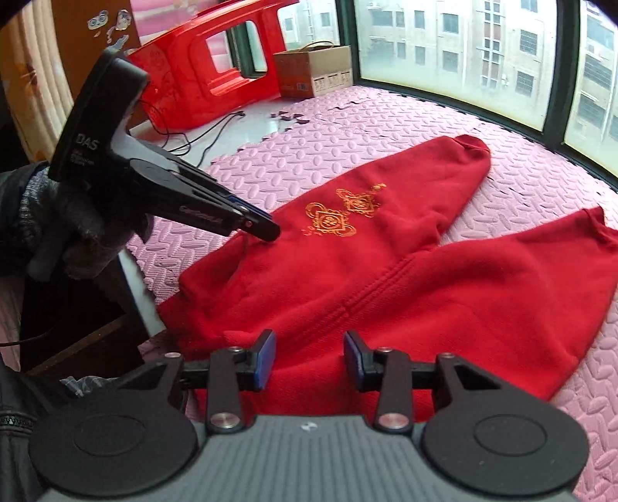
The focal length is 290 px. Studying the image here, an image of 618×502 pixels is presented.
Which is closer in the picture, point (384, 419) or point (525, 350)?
point (384, 419)

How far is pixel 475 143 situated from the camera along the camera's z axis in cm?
37.1

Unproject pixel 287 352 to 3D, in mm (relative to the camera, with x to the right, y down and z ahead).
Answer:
(-14, 57, 186)

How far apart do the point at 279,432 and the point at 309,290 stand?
6.66 inches

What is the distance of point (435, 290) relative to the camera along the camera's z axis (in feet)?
0.667

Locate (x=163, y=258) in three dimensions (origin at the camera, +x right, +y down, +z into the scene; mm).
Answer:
(-164, -10, 295)

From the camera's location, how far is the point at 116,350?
1.105ft

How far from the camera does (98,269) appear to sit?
18.5 cm

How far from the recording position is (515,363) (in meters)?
0.154

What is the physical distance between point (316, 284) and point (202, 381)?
14.6 cm

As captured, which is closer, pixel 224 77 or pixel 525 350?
pixel 525 350

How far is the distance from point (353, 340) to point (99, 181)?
0.573 ft

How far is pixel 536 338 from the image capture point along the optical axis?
0.158m

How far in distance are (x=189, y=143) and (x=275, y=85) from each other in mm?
368

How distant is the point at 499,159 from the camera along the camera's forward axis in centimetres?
38.2

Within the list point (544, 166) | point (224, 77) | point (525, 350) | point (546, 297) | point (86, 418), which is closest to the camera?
point (86, 418)

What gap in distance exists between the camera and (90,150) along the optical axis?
123 mm

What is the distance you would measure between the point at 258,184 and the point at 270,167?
0.048 m

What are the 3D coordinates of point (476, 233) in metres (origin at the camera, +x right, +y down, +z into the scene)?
(0.182, -0.036, 0.272)

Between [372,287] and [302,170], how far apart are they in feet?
0.808

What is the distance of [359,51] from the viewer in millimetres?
681

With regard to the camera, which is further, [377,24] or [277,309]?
[377,24]

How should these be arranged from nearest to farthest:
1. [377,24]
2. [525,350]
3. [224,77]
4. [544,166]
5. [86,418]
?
[86,418] < [525,350] < [544,166] < [377,24] < [224,77]
